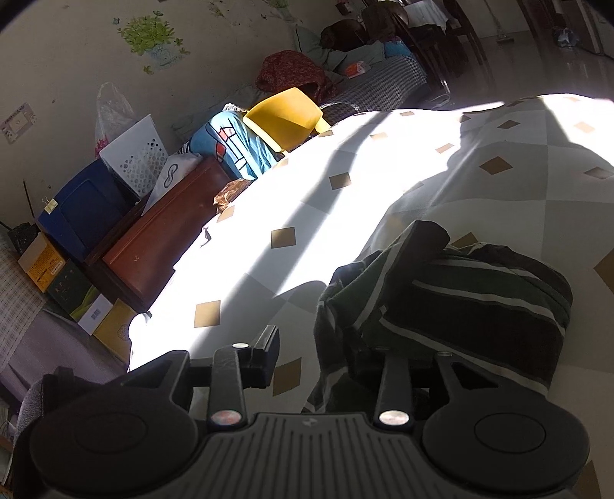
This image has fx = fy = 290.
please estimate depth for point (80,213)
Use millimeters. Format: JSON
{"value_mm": 631}
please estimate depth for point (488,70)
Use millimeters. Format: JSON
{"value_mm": 1727}
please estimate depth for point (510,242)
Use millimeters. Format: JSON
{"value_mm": 231}
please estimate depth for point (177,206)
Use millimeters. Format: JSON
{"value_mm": 692}
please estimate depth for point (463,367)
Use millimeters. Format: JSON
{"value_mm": 77}
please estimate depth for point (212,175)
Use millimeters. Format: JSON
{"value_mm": 775}
